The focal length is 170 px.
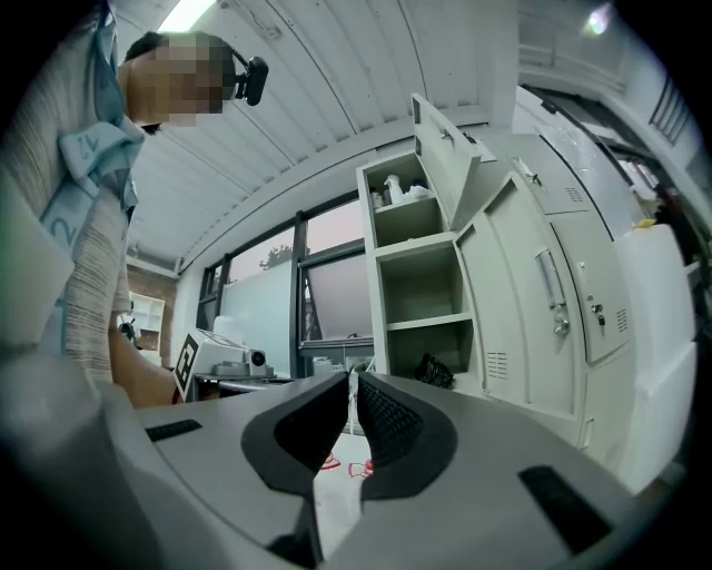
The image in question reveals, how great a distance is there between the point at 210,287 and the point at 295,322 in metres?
2.600

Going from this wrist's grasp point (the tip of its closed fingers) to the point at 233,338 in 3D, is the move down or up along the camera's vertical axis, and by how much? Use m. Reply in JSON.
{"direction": "down", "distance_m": 0.307}

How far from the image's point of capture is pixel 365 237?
565mm

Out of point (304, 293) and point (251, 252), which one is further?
point (251, 252)

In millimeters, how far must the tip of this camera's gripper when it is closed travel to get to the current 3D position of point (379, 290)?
408

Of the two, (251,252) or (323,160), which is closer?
(323,160)

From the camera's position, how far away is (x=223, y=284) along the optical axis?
2.374 metres

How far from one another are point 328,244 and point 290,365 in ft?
3.954

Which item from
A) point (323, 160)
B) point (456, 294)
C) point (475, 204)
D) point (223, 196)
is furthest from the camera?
point (223, 196)

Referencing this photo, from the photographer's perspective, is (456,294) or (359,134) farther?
(359,134)

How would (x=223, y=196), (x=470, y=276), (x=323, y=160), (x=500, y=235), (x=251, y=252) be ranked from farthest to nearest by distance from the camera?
(x=251, y=252), (x=223, y=196), (x=323, y=160), (x=470, y=276), (x=500, y=235)

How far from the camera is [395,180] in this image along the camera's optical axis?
666 mm

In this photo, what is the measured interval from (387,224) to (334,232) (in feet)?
3.592

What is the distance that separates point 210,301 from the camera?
8.164 ft

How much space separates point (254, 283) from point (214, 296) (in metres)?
1.121

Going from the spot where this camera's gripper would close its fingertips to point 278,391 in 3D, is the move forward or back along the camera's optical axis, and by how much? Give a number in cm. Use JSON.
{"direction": "back", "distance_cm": 3.1}

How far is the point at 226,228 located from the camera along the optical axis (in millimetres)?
2046

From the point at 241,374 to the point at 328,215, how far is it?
1.885 m

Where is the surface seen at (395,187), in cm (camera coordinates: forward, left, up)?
(65.3, -19.0, 44.7)

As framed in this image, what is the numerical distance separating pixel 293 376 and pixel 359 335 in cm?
68.7

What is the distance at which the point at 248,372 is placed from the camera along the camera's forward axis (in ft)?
0.542

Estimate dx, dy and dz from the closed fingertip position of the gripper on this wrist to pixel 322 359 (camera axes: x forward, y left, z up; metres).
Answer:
(1.292, 0.251, -0.546)

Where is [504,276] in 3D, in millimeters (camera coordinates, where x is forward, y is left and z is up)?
(268, -305, 27)

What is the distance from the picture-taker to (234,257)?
8.257ft

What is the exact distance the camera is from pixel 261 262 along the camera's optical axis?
2.082 metres

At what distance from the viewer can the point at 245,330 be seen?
1.188 m

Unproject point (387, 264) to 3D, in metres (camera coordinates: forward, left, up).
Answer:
(0.643, -0.140, 0.101)
